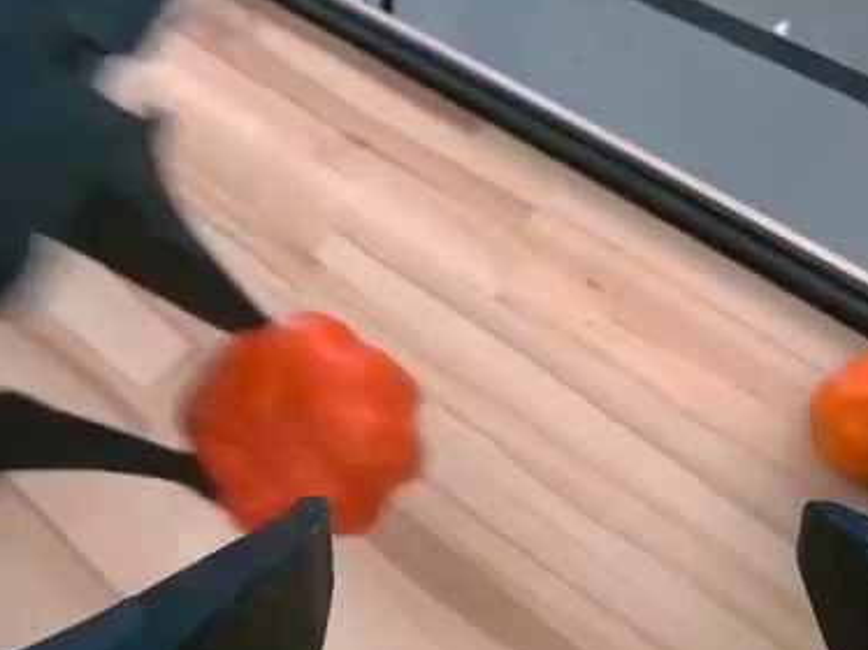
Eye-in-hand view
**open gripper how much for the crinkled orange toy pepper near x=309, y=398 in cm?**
around 6.9 cm

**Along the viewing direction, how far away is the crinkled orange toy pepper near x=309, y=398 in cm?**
around 22.5 cm

